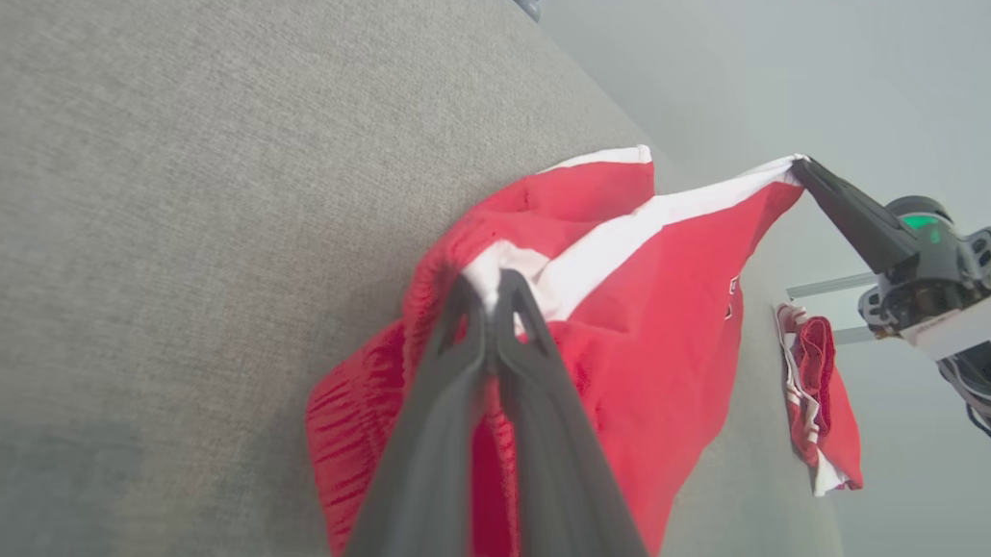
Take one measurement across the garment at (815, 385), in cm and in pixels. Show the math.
Actual span: about 18.3 cm
Endpoints: (801, 308), (835, 488)
Apparent span = sqrt((835 - 801)^2 + (488 - 308)^2) = 183 px
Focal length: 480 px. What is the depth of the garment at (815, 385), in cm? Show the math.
Distance = focal length * actual span / apparent span = 480 * 18.3 / 183 = 48.0 cm
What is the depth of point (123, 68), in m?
0.130
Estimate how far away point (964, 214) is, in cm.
82.2
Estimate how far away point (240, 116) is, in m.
0.149
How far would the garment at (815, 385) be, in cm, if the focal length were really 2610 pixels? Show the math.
Distance = focal length * actual span / apparent span = 2610 * 18.3 / 183 = 261.0 cm
